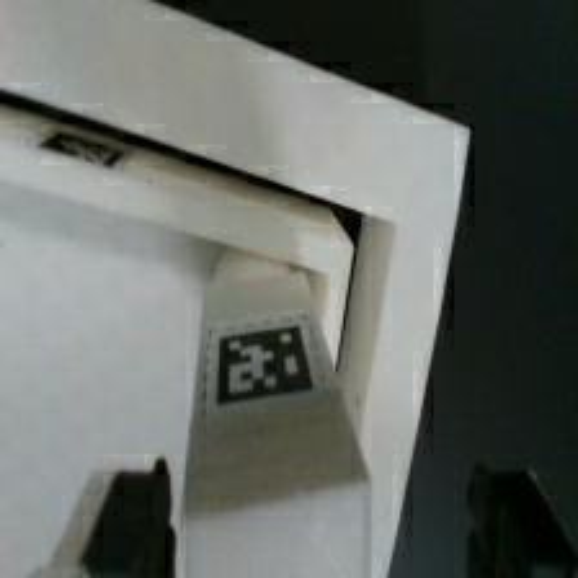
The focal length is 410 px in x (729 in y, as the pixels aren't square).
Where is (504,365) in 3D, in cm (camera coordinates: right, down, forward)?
(9.2, 2.0, 17.8)

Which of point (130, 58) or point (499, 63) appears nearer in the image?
point (130, 58)

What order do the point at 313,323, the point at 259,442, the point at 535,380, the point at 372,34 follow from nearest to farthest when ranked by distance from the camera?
the point at 259,442 < the point at 313,323 < the point at 372,34 < the point at 535,380

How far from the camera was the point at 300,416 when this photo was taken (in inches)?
3.05

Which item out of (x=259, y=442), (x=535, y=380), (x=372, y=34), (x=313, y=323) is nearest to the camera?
(x=259, y=442)

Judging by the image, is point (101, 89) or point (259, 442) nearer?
point (259, 442)

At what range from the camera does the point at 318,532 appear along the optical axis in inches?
2.58

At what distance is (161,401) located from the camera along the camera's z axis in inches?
6.10

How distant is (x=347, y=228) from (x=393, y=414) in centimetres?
4.1

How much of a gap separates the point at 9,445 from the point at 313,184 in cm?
12.4

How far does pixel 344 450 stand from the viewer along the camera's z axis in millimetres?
71

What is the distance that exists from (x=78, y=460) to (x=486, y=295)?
16.5 centimetres

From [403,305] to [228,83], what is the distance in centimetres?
6.8

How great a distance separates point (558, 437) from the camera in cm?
19.1

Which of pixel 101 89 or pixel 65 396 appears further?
pixel 65 396

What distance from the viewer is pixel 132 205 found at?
0.373 ft

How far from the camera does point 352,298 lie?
0.15 metres

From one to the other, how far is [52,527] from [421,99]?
0.17 m

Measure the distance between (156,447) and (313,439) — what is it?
0.10m

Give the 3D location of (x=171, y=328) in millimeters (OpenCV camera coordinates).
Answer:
(-45, 9, 150)

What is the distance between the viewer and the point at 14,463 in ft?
0.49

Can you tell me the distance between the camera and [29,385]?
0.480ft

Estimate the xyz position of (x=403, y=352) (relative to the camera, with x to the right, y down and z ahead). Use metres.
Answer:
(0.037, 0.013, 0.137)
